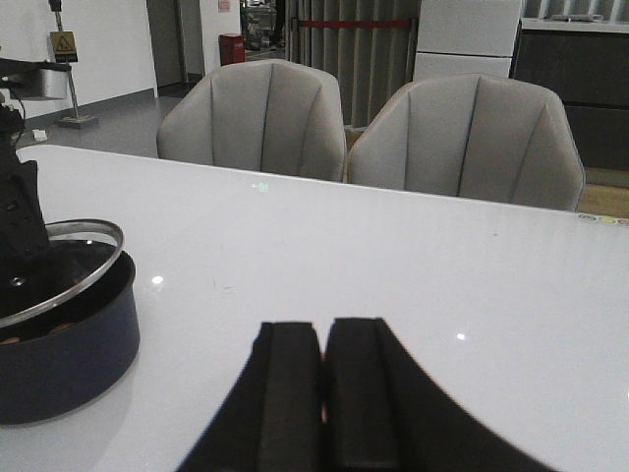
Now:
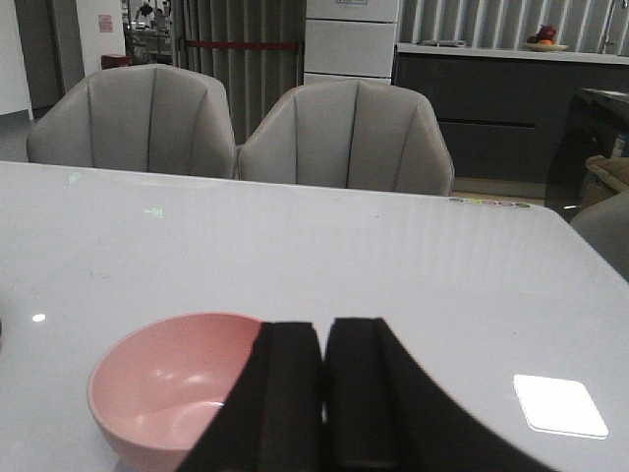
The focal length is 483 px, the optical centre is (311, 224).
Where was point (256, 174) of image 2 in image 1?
[364, 173]
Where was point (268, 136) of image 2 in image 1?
[380, 134]
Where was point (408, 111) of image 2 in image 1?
[535, 110]
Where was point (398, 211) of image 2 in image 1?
[519, 229]
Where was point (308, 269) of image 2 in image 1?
[420, 294]
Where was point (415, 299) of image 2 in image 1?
[538, 340]
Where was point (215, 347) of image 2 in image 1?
hidden
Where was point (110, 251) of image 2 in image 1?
[231, 259]
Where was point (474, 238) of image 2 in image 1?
[608, 267]
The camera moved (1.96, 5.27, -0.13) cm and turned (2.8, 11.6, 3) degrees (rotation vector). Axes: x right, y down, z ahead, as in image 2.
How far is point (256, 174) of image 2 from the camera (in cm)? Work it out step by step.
Same point in image 1: (364, 173)
Lens distortion: small
With the camera's turn undone = (364, 173) rotated by (-2.8, -11.6, -3) degrees = (264, 197)
Disparity in y = 197 - 174 = 23 px
Pixels from centre = 197 - 224 = -27 px
Depth = (focal length · move down - pixels from centre · move ahead) / disparity = (483 · 5.27 - (-27) · (-0.13)) / 23 = (2545.41 - 3.51) / 23 = 2541.9 / 23 = 110.5 cm
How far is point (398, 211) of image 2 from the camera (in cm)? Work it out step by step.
Same point in image 1: (519, 229)
Lens distortion: small
With the camera's turn undone = (519, 229) rotated by (-2.8, -11.6, -3) degrees = (412, 244)
Disparity in y = 244 - 211 = 33 px
Pixels from centre = 244 - 224 = 20 px
Depth = (focal length · move down - pixels from centre · move ahead) / disparity = (483 · 5.27 - 20 · (-0.13)) / 33 = (2545.41 - (-2.6)) / 33 = 2548.01 / 33 = 77.2 cm
